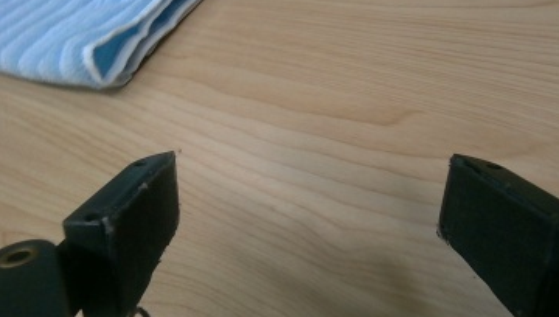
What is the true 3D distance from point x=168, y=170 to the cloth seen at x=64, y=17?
Around 227 millimeters
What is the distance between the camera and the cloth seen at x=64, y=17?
Around 243 millimeters
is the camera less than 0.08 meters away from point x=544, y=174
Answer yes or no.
No
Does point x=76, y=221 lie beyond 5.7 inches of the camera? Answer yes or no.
No
